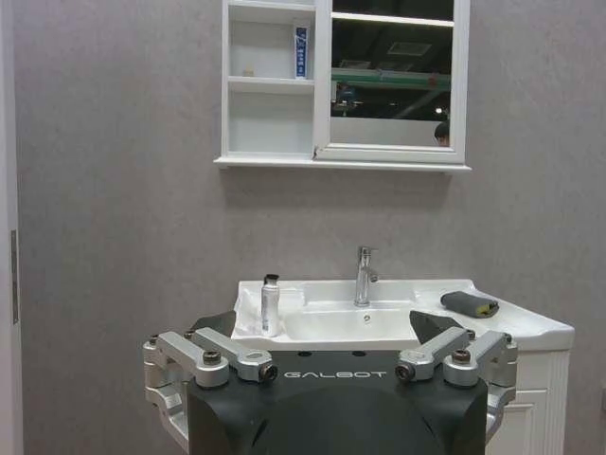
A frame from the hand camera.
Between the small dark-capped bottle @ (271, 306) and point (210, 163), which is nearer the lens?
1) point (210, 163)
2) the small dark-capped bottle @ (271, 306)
2
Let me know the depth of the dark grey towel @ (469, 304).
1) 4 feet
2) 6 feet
1
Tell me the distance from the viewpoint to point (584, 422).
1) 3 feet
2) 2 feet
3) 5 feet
3
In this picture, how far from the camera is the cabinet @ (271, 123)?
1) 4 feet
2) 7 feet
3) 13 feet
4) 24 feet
1
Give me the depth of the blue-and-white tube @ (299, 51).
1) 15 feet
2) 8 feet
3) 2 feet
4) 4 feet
4
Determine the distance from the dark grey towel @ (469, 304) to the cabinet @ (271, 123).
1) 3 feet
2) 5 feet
1
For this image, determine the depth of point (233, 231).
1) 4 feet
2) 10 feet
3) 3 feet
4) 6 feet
1
